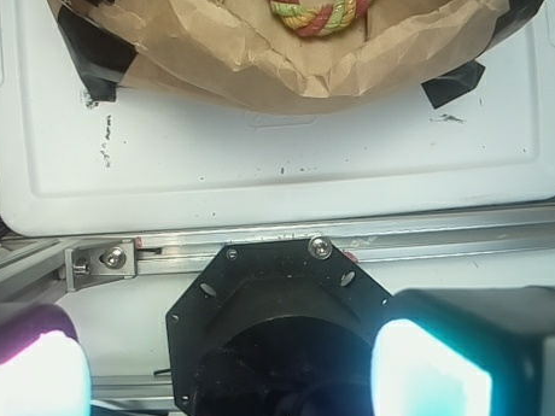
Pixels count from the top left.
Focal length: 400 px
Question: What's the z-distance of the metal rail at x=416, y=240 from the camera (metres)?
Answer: 0.300 m

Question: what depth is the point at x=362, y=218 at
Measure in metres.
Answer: 0.295 m

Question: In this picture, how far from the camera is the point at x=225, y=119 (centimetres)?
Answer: 28.2 cm

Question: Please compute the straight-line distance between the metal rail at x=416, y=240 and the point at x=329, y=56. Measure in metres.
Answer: 0.144 m

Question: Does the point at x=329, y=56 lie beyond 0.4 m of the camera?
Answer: no

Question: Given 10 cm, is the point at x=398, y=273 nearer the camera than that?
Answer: no

